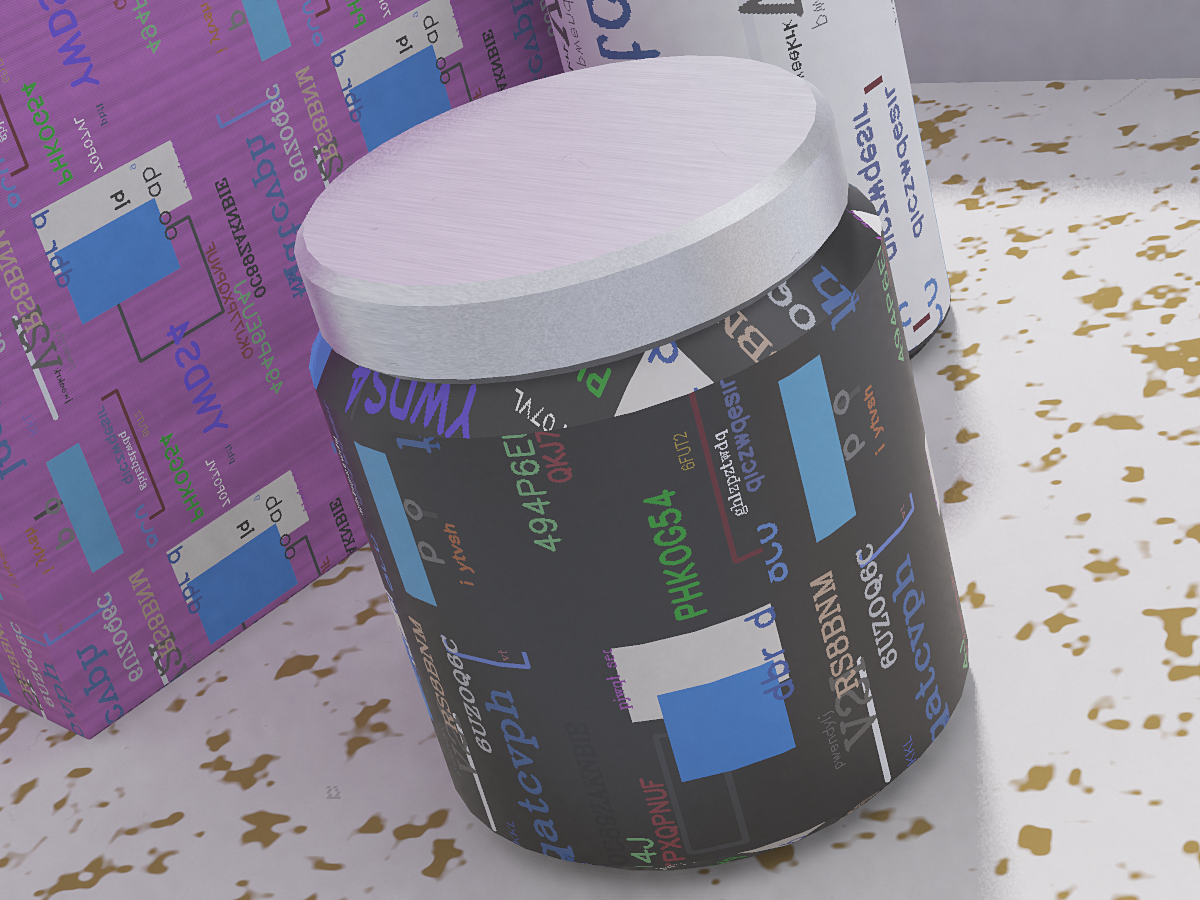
| the jar seen at (x=640, y=458) ↔ the spot at (x=545, y=390) distance | 1.5 centimetres |
| the jar seen at (x=640, y=458) camera depth | 29.5 centimetres |
| which nearer the spot at (x=185, y=345) or the spot at (x=585, y=665) | the spot at (x=585, y=665) |
| depth at the spot at (x=133, y=702) | 41.3 centimetres |
